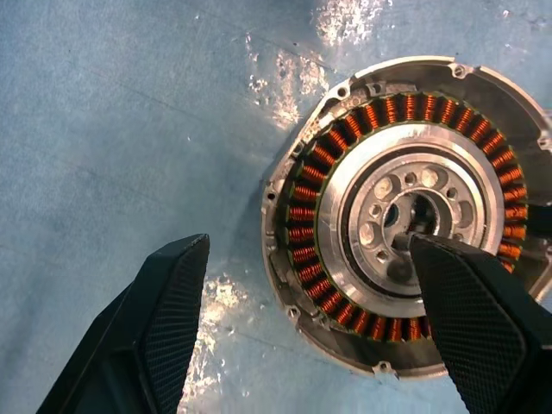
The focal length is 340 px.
The camera is separated from the spot at [492, 333] by 2.5 in.
The camera sees the housing seen at [345, 154] at a depth of 4.1 in.
Seen from the camera, the spot at [55, 141] lies at a depth of 4.7 in.
The spot at [102, 240] has a depth from the camera of 4.9 in.
